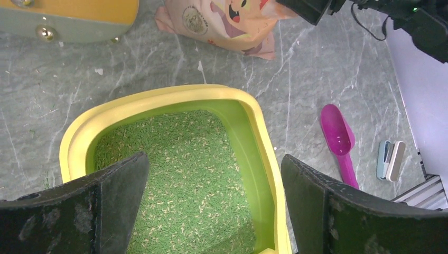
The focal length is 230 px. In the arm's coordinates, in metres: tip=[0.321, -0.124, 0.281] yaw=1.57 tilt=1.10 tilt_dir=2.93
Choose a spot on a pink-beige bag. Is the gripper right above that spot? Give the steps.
Pink-beige bag: at (232, 24)
Going straight down, the gripper lands at: (162, 162)
Offset right in the image ≈ 0.096 m
Offset up in the image ≈ 0.237 m
Image right, in the arm's axes = (cos(yaw), sin(yaw)) = (cos(1.57), sin(1.57)) = (0.001, 1.000)
Image up, in the arm's axes = (-sin(yaw), cos(yaw)) = (-1.000, 0.001)
Move = offset right · image right + offset up · image up = 0.096 · (0.001, 1.000) + 0.237 · (-1.000, 0.001) = (-0.237, 0.096) m
New position = tip + move = (0.321, -0.124) + (-0.237, 0.096) = (0.084, -0.028) m
Distance to move = √((-0.237)² + 0.096²) = 0.256 m
Lined up (within 0.02 m)? 0.256 ≥ 0.02, so no
